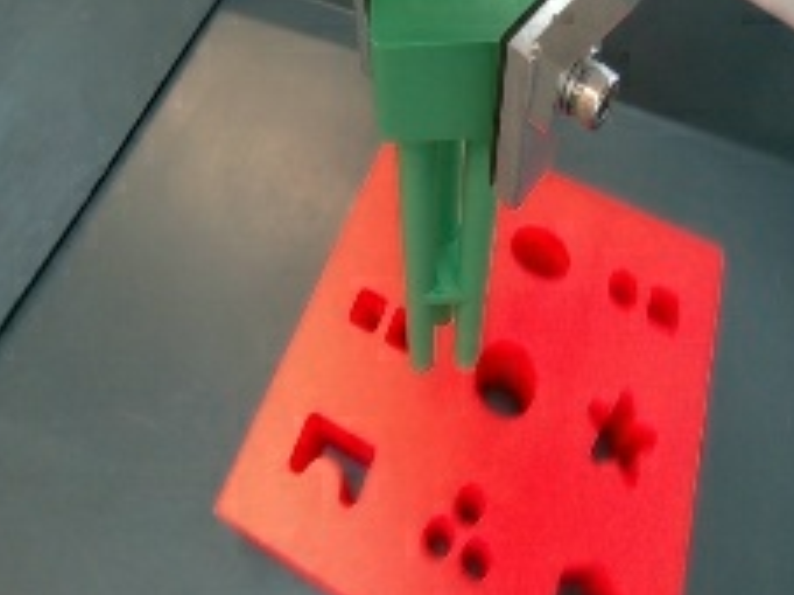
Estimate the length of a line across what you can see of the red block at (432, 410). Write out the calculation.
True size ≈ 23.8 cm
Edge pixels: (270, 387), (696, 449)
Size in pixels = √((696 − 270)² + (449 − 387)²) = 430 px
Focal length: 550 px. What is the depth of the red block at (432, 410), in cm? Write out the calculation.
Distance from the camera = focal length × true size / size in pixels = 550 × 23.8 / 430 = 30.4 cm
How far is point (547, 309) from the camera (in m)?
0.331
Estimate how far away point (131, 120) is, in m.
0.455
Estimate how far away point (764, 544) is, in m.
0.322
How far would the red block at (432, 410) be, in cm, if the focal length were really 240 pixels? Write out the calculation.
Distance from the camera = focal length × true size / size in pixels = 240 × 23.8 / 430 = 13.3 cm
